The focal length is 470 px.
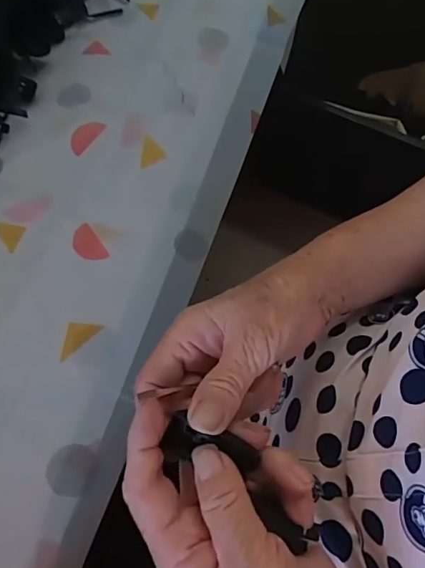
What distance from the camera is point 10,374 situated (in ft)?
1.173

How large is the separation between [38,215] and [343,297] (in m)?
0.264

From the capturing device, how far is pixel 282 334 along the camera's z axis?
25.7cm

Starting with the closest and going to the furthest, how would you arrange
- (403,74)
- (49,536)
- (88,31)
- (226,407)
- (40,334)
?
(226,407), (49,536), (40,334), (88,31), (403,74)

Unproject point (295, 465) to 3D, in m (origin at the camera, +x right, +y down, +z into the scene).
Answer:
(0.042, 0.089, 0.233)

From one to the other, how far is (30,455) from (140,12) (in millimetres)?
443

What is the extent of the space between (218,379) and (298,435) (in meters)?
0.094

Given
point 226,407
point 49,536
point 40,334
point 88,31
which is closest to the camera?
point 226,407

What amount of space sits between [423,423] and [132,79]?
401 mm

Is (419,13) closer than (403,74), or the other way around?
(419,13)

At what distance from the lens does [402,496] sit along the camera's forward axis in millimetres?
229

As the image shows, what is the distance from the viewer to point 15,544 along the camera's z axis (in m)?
0.311

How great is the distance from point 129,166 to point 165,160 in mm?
32

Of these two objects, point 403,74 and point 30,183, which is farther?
point 403,74

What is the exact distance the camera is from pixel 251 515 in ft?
0.701

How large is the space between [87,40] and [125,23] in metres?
0.044

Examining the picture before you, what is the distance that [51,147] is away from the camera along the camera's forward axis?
1.465ft

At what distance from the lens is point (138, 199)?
1.341 feet

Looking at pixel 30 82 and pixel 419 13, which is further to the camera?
pixel 419 13

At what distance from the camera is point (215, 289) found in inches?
39.99

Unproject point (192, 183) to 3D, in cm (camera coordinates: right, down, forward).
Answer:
(-1.5, -8.8, 41.6)

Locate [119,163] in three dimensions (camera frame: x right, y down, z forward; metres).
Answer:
(-0.080, -0.108, 0.432)

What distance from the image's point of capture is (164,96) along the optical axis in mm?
453
